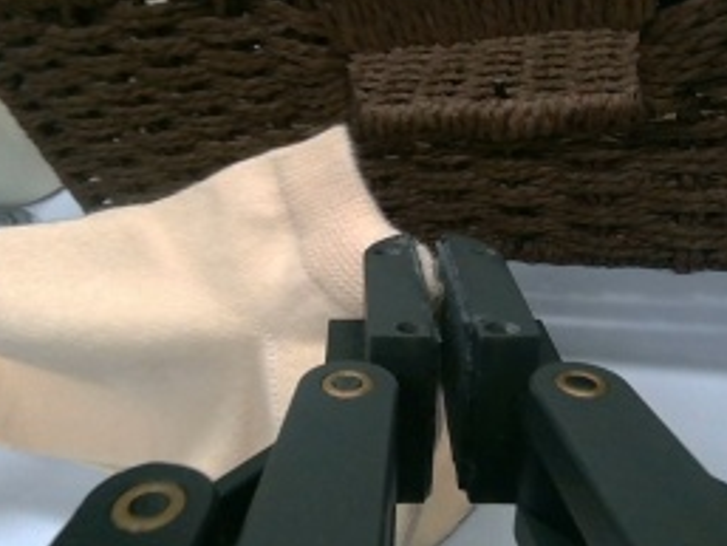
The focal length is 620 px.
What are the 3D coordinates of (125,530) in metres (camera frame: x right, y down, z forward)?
(-0.020, 0.022, 0.053)

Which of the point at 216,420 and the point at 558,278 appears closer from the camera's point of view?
the point at 216,420

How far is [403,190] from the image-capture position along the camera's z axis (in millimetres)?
208

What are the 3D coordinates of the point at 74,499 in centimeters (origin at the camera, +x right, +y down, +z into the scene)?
(-8.7, 6.8, 18.8)

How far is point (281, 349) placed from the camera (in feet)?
0.37

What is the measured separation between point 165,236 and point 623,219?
133 mm

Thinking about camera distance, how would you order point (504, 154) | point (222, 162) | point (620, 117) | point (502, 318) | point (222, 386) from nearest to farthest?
point (502, 318) → point (222, 386) → point (620, 117) → point (504, 154) → point (222, 162)

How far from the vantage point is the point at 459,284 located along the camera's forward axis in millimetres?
88

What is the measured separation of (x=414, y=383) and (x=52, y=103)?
0.680 feet

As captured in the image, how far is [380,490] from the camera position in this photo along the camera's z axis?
55 mm

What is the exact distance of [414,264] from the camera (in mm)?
95

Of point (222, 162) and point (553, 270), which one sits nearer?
point (553, 270)

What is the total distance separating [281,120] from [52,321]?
0.320 ft

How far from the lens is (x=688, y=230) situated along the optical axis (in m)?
0.18

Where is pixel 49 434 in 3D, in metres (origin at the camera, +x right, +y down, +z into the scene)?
(-0.086, 0.044, 0.171)

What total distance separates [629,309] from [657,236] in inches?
0.94

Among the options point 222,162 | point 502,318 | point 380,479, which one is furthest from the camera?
point 222,162

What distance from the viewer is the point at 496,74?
0.544 ft

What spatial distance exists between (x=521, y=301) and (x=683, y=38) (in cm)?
9.6

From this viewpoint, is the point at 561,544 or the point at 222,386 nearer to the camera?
the point at 561,544

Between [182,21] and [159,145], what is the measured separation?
6.1 centimetres

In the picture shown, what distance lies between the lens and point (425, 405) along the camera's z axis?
78 millimetres

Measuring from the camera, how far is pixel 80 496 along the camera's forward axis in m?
0.19
